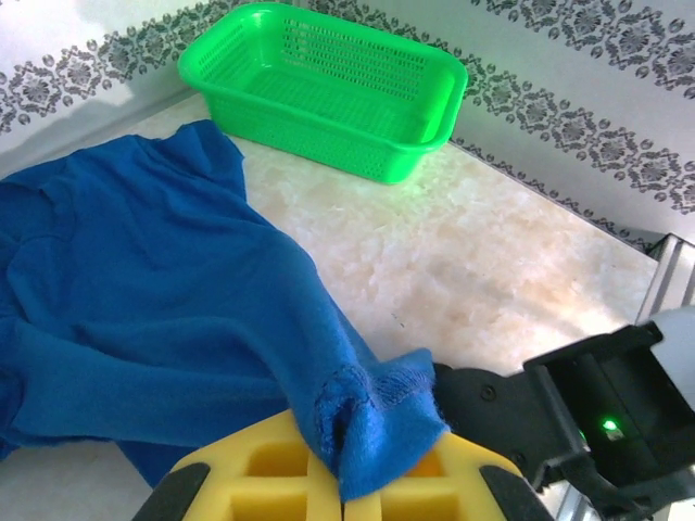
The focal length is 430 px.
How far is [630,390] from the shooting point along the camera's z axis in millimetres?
210

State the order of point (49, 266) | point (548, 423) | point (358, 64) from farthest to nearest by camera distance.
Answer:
point (358, 64) → point (49, 266) → point (548, 423)

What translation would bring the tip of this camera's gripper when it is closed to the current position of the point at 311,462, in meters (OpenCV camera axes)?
(-0.006, -0.002, -0.025)

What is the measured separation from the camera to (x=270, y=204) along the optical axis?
0.561 metres

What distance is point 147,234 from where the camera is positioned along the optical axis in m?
0.488

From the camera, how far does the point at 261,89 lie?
2.292 feet

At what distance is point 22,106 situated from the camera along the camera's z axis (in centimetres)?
53.4

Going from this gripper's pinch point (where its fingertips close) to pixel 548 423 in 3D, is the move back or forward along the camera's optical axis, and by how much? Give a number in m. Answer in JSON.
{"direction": "forward", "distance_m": 0.072}

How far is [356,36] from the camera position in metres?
0.670

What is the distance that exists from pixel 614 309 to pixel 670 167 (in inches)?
8.50

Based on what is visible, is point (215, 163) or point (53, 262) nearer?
point (53, 262)

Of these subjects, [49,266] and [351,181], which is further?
[351,181]

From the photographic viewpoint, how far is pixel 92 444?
37.4cm

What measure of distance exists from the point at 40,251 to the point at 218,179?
21.1 centimetres

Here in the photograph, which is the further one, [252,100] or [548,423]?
[252,100]

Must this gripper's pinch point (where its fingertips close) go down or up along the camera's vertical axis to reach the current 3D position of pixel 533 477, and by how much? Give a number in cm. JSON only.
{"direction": "down", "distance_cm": 4.6}

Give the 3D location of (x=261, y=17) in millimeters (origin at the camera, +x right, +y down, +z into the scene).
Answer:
(-126, -391, 673)

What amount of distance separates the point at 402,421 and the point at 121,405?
333mm

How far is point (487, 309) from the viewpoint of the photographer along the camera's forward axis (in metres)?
0.503

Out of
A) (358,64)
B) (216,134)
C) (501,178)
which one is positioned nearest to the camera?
(216,134)

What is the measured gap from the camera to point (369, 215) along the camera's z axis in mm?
569

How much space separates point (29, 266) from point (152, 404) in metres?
0.233

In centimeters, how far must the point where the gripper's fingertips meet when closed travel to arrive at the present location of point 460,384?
10.7

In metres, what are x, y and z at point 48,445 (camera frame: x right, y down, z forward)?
(-0.248, 0.154, 0.358)

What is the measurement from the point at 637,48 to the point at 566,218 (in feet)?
0.729

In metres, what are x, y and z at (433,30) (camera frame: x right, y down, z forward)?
(0.145, -0.363, 0.659)

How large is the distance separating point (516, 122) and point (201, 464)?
0.713 metres
